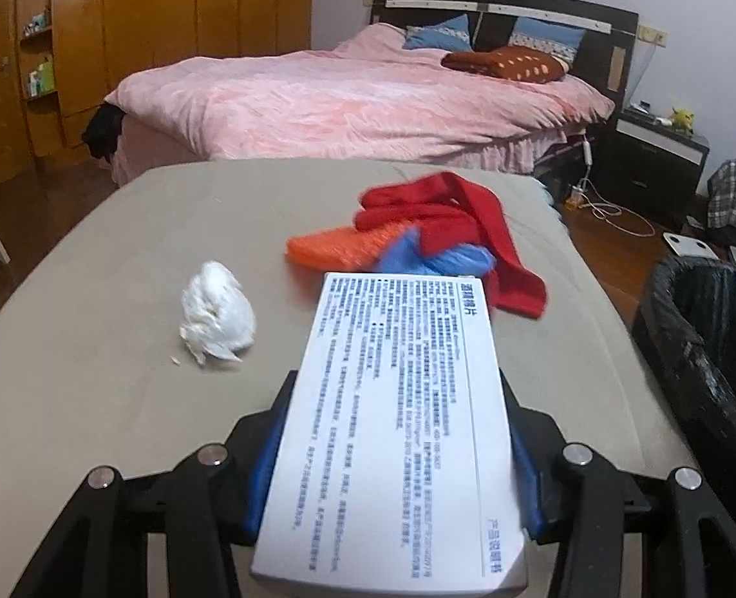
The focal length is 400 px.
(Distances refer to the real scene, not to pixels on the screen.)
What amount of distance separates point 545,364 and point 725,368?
11.72 inches

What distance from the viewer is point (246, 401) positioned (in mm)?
215

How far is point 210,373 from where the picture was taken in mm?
231

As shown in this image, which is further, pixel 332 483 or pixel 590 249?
pixel 590 249

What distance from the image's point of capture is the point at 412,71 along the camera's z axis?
1.326 metres

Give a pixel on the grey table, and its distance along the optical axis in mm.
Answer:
(71, 351), 236 mm

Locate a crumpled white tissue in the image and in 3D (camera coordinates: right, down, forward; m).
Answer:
[217, 320], at (-0.086, 0.013, 0.216)

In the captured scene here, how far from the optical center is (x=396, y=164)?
1.656ft

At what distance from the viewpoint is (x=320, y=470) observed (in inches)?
3.16

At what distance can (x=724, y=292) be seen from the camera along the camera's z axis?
306 millimetres

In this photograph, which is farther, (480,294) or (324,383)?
(480,294)

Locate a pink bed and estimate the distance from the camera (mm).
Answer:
(355, 113), 742 mm

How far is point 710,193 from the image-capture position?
4.593 ft

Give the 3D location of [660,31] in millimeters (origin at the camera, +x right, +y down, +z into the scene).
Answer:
(1530, -1417, 1297)

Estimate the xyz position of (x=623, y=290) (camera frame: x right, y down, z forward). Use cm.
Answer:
(85.2, -2.2, 112.7)

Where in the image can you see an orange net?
[339,248]

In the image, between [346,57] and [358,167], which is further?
[346,57]

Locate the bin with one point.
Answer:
(709, 351)

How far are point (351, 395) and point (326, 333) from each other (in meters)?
0.025

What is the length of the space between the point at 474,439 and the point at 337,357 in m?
0.043

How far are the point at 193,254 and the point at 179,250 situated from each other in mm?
18

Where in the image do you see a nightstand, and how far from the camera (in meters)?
[660, 151], 1.369 meters

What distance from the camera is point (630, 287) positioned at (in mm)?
1140
